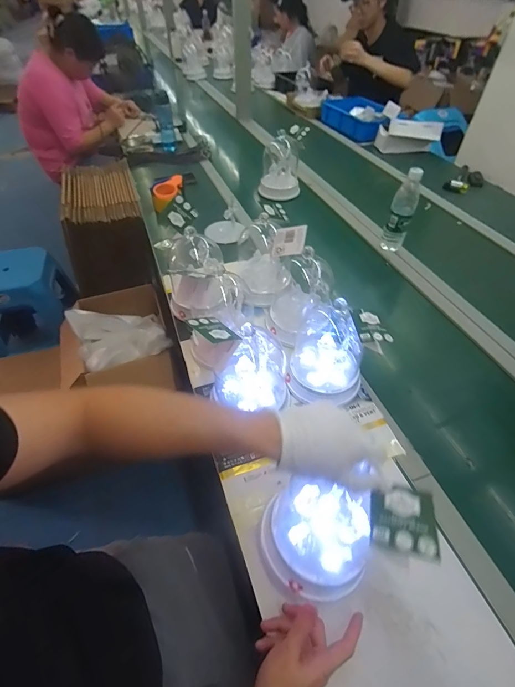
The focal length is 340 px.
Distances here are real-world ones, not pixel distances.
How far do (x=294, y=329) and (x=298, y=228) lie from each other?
0.211 meters

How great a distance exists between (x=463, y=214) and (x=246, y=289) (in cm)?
92.1

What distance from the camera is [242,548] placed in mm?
505

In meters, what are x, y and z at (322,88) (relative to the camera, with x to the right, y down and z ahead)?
(0.409, -1.604, 2.111)

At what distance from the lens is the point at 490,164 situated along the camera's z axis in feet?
4.540

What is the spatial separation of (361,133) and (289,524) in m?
1.841

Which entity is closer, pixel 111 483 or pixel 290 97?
pixel 111 483

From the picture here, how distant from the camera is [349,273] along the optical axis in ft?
3.625

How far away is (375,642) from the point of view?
0.439m

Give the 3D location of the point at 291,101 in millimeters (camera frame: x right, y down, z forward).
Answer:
(198, -1425, 1978)

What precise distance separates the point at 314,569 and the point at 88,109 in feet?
7.560

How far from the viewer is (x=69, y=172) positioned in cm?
133.8

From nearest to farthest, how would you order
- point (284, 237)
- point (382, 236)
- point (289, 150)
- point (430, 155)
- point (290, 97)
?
point (284, 237) < point (382, 236) < point (289, 150) < point (430, 155) < point (290, 97)

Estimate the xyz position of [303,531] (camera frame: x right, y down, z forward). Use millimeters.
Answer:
(63, 257, 460)

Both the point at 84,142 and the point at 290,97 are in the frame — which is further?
the point at 290,97

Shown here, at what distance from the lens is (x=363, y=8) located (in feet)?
5.817

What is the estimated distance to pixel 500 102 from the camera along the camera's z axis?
1306 millimetres

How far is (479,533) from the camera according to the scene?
0.563 m

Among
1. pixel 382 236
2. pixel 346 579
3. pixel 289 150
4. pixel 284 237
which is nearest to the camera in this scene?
pixel 346 579

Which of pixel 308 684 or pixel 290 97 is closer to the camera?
pixel 308 684

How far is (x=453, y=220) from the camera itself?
1.187 meters

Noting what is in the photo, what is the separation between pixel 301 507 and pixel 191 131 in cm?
179.5

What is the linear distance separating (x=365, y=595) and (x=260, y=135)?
82.90 inches
